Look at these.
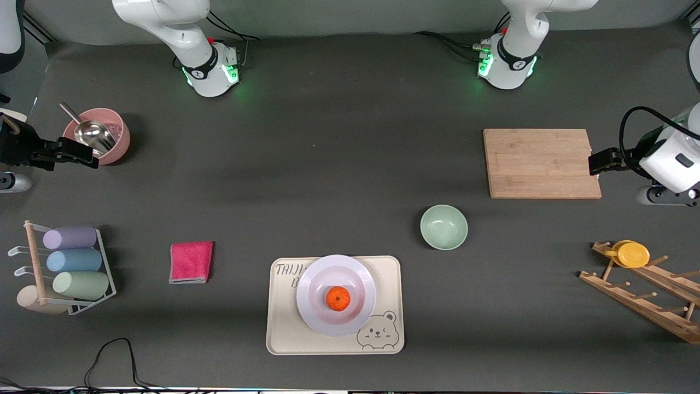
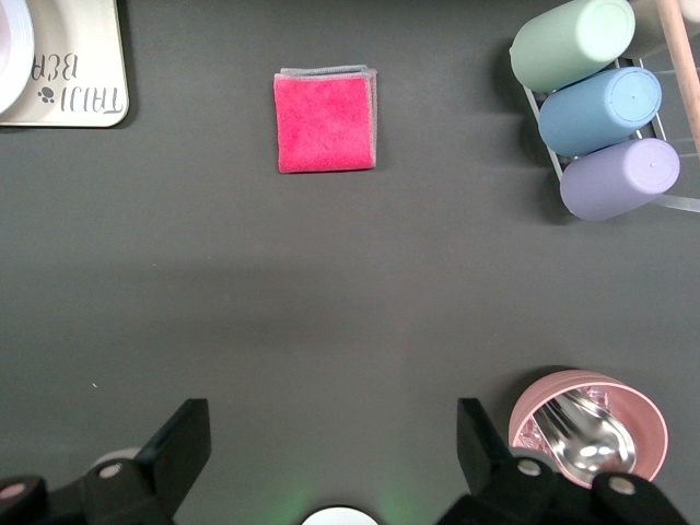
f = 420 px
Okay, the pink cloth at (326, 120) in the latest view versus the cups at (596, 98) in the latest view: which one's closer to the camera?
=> The nearer one is the cups.
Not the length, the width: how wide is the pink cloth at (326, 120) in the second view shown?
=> Around 12.0 cm across.
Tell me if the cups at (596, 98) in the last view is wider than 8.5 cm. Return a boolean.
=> false
